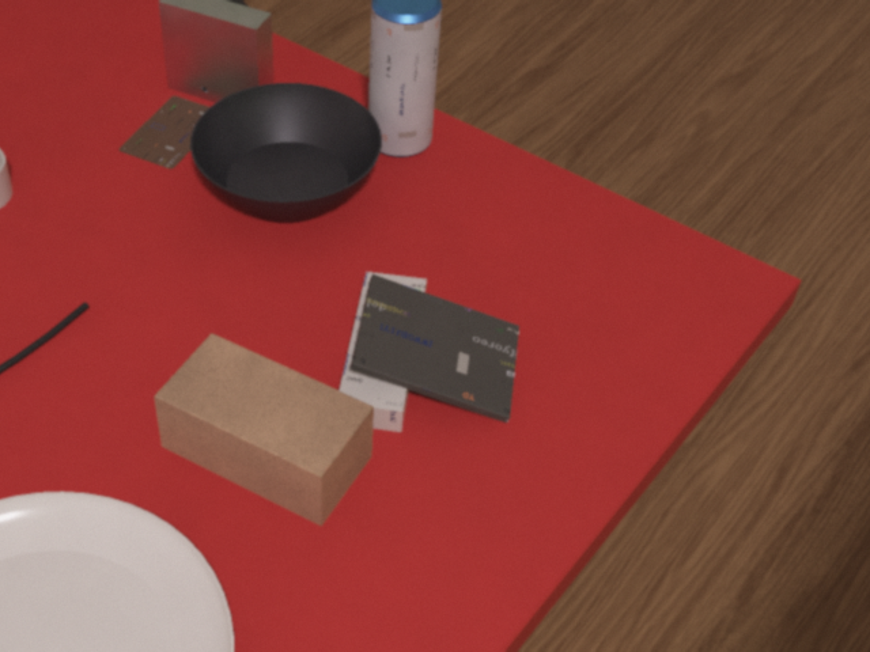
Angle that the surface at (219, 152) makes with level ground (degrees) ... 55
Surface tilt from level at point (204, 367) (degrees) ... 0
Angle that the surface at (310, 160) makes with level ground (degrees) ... 0
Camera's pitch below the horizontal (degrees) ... 46
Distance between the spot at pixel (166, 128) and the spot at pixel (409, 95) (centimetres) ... 21
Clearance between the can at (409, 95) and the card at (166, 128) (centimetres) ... 13
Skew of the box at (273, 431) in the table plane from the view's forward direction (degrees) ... 66
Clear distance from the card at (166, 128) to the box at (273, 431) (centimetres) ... 24
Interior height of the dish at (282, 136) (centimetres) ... 4
